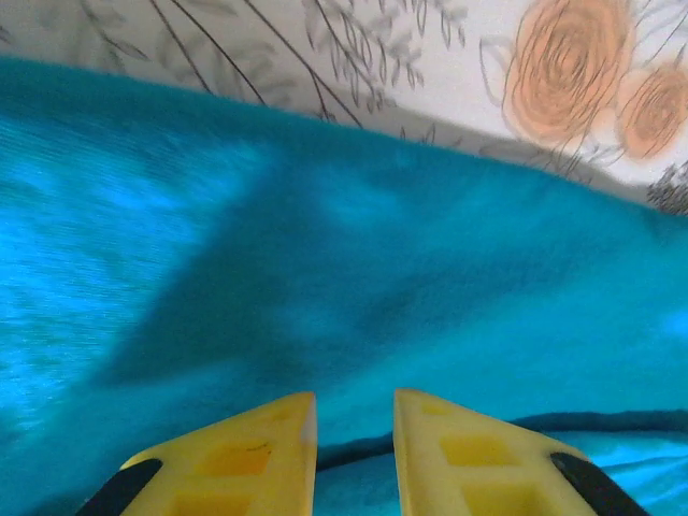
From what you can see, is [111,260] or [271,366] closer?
[111,260]

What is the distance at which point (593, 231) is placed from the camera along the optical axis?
11.9 cm

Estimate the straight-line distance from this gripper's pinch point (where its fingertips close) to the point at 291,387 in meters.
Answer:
0.021

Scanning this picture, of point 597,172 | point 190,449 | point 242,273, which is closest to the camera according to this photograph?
point 190,449

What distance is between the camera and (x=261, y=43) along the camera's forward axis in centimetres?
7.8

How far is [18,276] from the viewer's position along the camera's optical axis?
0.071 meters

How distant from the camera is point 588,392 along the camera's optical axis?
169mm

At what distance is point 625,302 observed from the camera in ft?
0.479

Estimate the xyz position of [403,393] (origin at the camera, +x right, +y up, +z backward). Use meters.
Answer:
(0.012, -0.028, -0.087)

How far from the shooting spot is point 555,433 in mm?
171

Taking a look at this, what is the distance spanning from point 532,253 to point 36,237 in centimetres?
11.3

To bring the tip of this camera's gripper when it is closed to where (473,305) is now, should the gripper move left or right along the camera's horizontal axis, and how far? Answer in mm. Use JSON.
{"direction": "right", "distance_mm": 33}

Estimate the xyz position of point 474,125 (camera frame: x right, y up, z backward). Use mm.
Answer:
(31, 33, -103)

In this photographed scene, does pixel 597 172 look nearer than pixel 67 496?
No

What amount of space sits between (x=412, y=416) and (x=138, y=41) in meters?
0.082

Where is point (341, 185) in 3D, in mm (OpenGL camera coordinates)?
(-1, 15, -85)

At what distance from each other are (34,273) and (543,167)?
121mm

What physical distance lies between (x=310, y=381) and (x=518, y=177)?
7.3cm

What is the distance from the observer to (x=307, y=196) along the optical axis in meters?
0.084

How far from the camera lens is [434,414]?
7.8cm

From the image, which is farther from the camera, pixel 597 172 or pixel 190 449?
pixel 597 172

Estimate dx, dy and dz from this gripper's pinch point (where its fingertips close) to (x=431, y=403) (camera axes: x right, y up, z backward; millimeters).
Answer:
(15, 6, 11)

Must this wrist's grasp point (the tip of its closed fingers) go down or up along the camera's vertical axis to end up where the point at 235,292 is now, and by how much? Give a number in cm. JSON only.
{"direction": "up", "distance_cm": 2.7}

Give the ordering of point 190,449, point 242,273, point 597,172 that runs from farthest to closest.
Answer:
point 597,172 > point 242,273 > point 190,449

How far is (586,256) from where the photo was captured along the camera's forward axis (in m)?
0.122

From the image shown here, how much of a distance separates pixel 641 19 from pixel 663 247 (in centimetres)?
6.9

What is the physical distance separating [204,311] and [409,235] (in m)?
0.049
